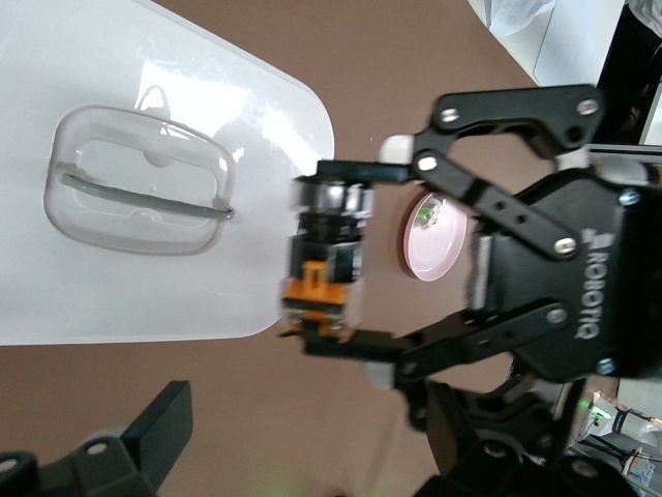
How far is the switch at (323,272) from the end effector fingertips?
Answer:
Something like 0.056 meters.
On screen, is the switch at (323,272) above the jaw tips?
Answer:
Yes.
